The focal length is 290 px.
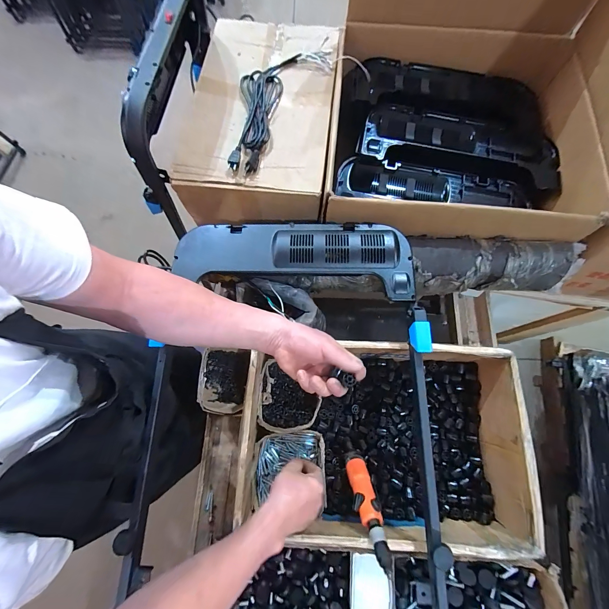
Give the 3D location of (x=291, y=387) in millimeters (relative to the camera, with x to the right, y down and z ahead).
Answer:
(-32, 199, 693)

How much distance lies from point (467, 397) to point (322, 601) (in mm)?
499

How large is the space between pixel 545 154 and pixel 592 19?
0.280 metres

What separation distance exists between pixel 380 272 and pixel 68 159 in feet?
7.554

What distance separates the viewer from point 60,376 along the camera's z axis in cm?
31.1

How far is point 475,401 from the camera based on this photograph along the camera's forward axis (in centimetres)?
65.7

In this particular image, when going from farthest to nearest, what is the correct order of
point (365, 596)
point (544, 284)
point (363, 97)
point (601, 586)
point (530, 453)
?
point (601, 586) > point (363, 97) > point (544, 284) > point (365, 596) > point (530, 453)

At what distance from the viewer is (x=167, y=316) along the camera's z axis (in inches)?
16.47

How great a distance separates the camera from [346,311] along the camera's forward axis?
2.915ft

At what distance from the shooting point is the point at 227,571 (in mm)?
359

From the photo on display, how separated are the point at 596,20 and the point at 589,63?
12.4 centimetres

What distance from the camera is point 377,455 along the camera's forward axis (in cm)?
64.2

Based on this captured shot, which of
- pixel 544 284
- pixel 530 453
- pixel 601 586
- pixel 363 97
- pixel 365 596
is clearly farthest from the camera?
pixel 601 586

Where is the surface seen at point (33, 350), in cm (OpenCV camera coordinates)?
(-25.8, 4.4, 27.6)

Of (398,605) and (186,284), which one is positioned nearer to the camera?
(186,284)

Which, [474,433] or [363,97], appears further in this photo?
[363,97]

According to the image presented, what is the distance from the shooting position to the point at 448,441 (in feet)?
2.146

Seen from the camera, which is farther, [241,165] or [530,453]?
[241,165]

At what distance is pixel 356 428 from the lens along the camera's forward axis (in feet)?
2.206

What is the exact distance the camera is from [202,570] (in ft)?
1.179

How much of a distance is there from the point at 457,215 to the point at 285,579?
81.1 centimetres

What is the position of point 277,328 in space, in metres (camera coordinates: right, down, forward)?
(-0.044, 0.039, 0.469)

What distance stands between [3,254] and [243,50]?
870 mm
